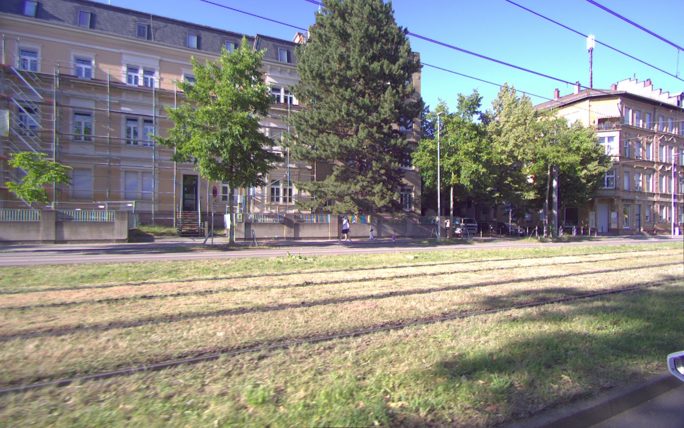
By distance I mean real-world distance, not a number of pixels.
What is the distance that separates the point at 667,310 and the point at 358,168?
89.6 feet

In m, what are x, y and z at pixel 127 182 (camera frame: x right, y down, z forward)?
(-17.79, -2.72, 28.71)

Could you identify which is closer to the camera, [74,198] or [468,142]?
[468,142]

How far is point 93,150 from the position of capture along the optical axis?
27.6 m

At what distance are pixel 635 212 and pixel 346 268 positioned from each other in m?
49.6

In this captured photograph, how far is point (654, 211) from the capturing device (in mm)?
44417

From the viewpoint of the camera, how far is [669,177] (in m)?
46.0

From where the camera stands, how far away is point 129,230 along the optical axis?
23806mm

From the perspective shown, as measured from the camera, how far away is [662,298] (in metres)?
5.75

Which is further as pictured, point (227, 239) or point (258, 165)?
point (227, 239)

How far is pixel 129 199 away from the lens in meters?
28.7

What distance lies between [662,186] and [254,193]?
168ft

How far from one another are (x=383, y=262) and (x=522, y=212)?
42.2m

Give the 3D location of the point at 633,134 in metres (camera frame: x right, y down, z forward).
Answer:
(35.11, -9.52, 42.69)

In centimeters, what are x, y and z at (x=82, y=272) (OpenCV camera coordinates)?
(-591, 120, 791)

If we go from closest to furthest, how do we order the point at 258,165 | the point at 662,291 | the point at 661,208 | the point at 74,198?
1. the point at 662,291
2. the point at 258,165
3. the point at 74,198
4. the point at 661,208

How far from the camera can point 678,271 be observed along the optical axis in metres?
8.72

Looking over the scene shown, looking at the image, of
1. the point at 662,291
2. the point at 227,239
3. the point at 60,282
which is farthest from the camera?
the point at 227,239

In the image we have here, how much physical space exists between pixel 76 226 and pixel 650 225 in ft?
193

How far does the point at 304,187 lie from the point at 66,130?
18.1 metres

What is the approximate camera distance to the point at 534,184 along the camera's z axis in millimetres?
39872

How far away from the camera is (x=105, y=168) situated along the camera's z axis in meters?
28.0
